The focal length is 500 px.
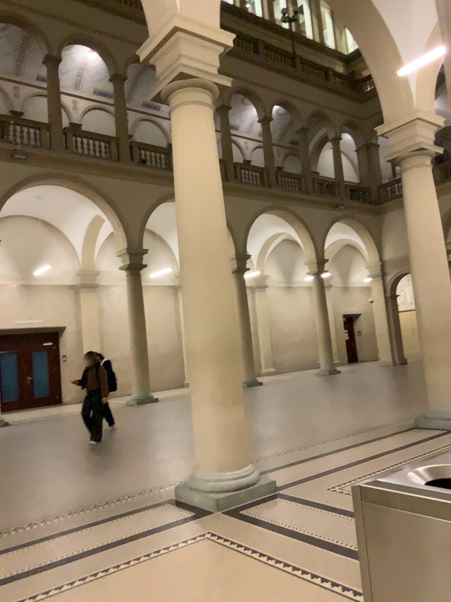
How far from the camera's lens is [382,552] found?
1381 millimetres

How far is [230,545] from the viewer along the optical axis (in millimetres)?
3605

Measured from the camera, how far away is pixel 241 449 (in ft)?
15.9

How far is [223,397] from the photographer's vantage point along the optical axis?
4.77 m

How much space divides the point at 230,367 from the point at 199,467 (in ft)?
3.49

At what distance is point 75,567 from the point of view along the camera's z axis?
11.4ft

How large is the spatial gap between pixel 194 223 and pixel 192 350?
4.09 feet

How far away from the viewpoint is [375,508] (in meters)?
1.40

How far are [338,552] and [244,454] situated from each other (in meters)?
1.65

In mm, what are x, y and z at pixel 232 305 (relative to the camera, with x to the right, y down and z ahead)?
(80, 110, 4922)

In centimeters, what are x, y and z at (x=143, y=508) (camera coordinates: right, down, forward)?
(-74, 194, 454)

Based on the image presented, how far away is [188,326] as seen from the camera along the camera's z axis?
4.89 metres

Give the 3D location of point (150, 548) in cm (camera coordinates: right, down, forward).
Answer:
(-54, 186, 368)

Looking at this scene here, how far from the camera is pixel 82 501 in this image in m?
4.78

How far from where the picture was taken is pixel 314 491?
4617 mm
